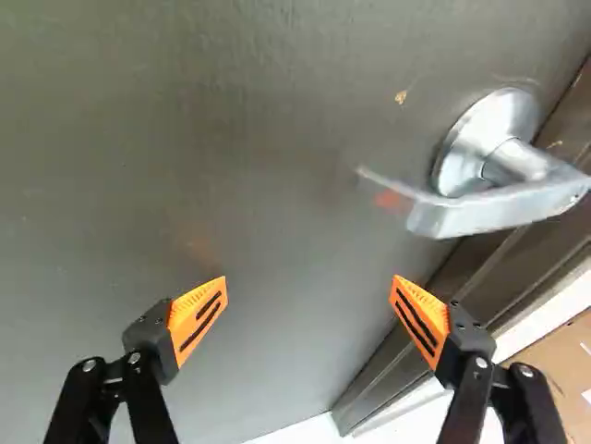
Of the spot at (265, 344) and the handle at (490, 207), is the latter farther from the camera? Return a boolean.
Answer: false
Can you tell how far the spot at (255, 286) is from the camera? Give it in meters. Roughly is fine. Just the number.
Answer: 0.19
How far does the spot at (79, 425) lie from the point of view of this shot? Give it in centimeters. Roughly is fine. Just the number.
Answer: 8
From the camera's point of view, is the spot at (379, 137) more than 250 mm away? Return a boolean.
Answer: false
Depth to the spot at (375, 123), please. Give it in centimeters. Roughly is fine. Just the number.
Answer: 13
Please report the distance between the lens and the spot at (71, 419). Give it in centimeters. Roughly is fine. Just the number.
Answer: 8
